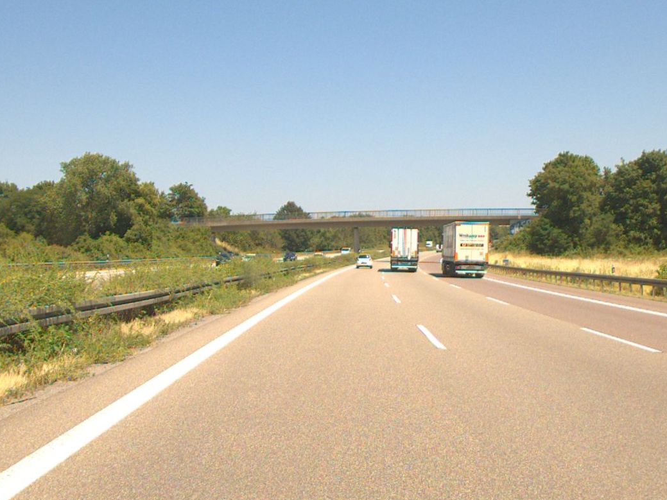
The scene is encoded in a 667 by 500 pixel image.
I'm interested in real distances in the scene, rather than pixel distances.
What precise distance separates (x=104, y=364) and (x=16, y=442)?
651 centimetres

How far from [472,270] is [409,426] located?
67576 millimetres

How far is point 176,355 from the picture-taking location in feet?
52.9

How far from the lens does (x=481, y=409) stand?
10598mm

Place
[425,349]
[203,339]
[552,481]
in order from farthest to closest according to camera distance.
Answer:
[203,339] > [425,349] > [552,481]

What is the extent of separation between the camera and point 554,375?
13.9 meters

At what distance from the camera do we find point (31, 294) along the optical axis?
49.7 ft

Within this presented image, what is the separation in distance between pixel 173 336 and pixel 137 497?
13702 millimetres

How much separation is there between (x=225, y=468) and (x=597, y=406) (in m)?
4.93

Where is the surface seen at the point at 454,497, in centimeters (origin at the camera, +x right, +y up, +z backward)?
(78, -153, -668)

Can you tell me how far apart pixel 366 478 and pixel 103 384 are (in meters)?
6.00

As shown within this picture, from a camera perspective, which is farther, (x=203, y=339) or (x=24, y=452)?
(x=203, y=339)

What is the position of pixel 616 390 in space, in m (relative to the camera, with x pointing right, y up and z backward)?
(3.40, -1.61, -12.32)

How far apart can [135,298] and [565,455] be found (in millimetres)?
15573

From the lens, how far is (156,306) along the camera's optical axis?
2505 cm

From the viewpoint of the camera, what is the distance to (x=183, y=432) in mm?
9120

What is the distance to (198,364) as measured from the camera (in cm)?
1488

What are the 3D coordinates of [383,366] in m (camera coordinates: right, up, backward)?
(0.72, -1.59, -14.78)

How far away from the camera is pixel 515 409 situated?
10.8 meters

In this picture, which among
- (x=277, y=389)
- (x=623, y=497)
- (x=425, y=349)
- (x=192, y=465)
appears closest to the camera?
(x=623, y=497)

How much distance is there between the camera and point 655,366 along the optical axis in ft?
50.3

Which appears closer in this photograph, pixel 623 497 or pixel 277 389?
pixel 623 497

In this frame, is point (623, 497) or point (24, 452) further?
point (24, 452)
